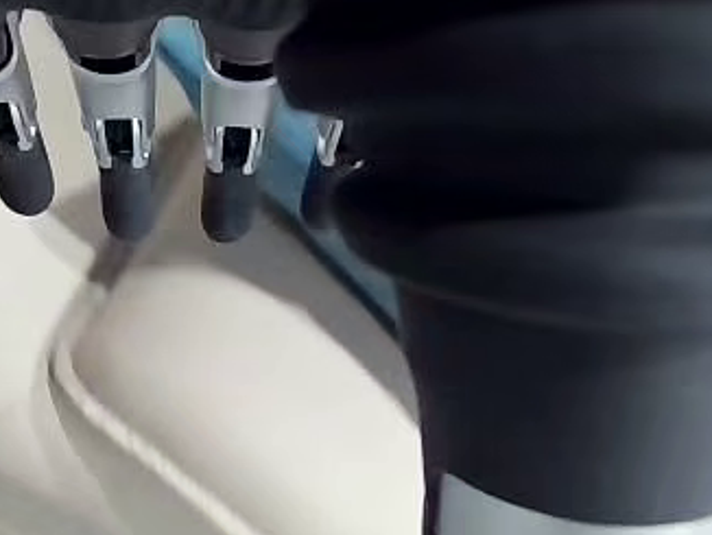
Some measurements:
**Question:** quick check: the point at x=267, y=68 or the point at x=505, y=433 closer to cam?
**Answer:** Closer: the point at x=505, y=433

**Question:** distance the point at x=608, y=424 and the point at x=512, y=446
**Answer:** ~0.9 centimeters

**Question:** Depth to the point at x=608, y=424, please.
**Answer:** 6.5 centimeters.

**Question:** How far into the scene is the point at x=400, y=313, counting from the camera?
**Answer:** Its depth is about 7.4 centimeters.

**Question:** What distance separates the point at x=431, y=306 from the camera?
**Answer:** Close to 6.8 centimeters.

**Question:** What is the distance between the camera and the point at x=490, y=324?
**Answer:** Around 6.5 centimeters.

